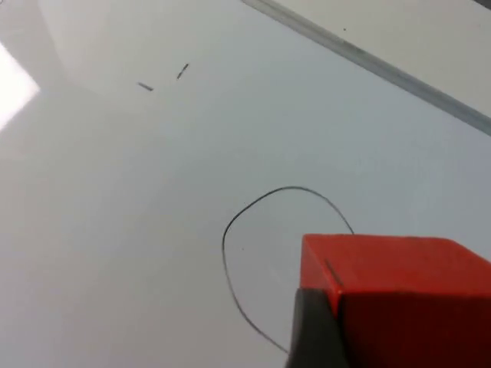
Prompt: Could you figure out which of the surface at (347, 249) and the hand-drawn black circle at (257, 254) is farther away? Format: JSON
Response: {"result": "hand-drawn black circle at (257, 254)"}

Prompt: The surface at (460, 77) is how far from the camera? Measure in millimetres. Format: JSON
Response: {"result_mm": 440}

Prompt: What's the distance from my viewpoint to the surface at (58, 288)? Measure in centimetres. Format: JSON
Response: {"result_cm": 32.5}

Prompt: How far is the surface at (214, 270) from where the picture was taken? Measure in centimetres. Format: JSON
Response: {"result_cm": 34.1}

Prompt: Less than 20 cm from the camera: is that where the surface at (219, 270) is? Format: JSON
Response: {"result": false}

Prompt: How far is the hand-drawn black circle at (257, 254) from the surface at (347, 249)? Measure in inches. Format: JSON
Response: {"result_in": 8.0}

